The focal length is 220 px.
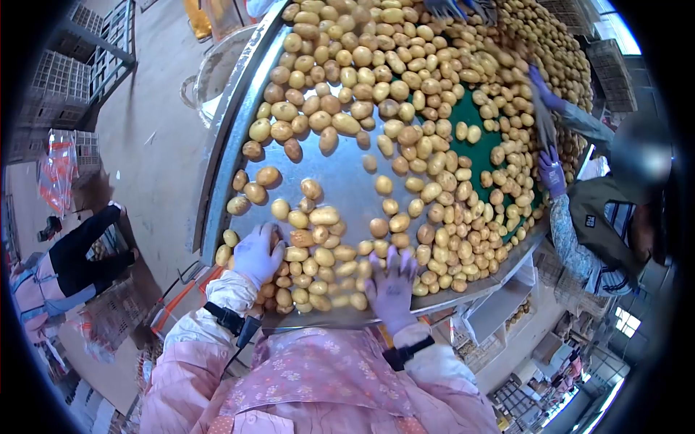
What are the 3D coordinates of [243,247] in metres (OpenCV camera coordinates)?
(-0.199, 0.070, 0.423)

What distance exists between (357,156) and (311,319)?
39.1cm

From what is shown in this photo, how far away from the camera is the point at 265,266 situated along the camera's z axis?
0.412m

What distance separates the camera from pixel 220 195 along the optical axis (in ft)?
1.387

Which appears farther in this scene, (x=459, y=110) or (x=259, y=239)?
(x=459, y=110)

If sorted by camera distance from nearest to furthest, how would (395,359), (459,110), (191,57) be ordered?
1. (395,359)
2. (459,110)
3. (191,57)

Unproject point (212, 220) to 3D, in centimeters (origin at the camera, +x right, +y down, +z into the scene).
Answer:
(-28.1, 1.7, 43.3)

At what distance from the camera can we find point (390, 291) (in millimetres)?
458

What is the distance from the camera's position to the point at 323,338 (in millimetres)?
366

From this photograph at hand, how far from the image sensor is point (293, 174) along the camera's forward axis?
0.473 meters

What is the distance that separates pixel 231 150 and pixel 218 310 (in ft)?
1.029

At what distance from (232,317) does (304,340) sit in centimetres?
13.9

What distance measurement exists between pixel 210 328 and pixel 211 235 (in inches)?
8.84

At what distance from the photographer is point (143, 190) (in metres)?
0.996

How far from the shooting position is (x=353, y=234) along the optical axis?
0.525 meters

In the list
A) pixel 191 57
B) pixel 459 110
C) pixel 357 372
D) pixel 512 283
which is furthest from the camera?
pixel 191 57

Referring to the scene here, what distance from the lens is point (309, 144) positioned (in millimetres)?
458

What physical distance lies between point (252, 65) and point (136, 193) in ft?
4.303

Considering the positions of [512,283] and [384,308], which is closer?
[384,308]

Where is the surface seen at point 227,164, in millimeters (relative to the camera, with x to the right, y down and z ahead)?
(-234, -101, 412)

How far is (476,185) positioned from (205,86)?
2.666 feet

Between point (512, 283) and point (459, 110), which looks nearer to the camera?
point (459, 110)

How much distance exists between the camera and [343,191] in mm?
490
